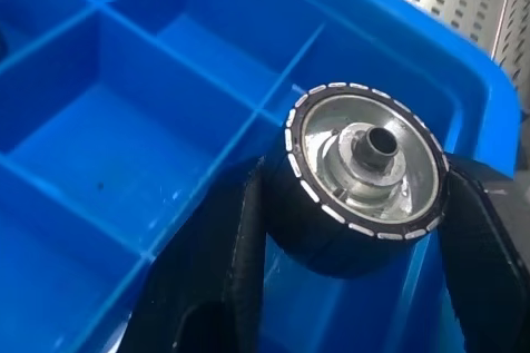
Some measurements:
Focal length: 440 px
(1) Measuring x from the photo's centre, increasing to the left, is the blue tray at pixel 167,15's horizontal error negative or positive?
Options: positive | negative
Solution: positive
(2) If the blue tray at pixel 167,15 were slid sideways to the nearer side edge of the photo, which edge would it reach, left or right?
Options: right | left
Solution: left
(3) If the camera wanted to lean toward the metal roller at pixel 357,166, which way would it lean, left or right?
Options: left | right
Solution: right
